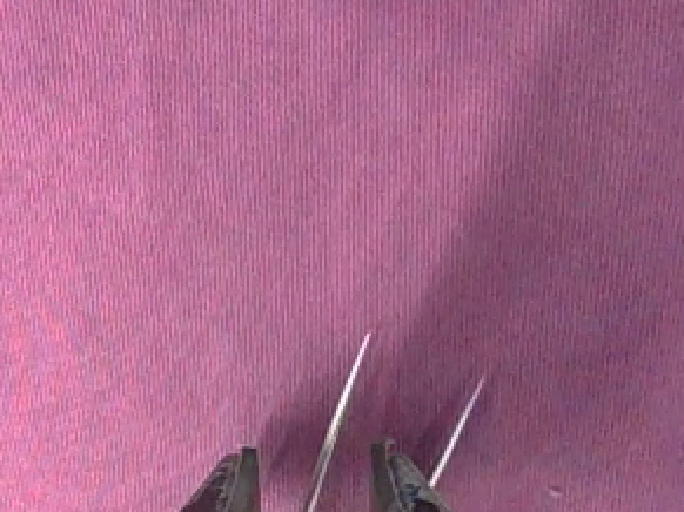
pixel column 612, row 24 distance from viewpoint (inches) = 5.1
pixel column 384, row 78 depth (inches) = 5.3
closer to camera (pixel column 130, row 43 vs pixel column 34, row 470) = pixel column 130, row 43
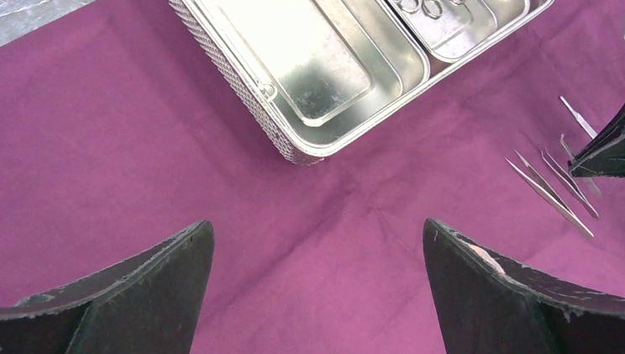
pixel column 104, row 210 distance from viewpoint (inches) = 12.1
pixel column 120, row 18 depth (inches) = 13.8
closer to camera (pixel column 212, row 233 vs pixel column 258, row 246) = pixel column 212, row 233
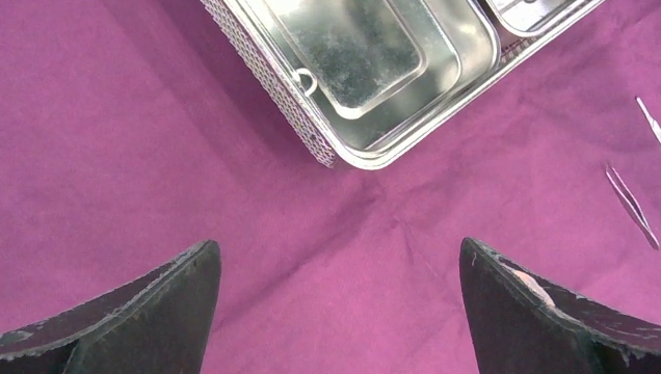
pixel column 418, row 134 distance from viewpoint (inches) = 11.5
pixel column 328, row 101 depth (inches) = 13.5
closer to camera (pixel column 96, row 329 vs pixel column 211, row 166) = pixel column 96, row 329
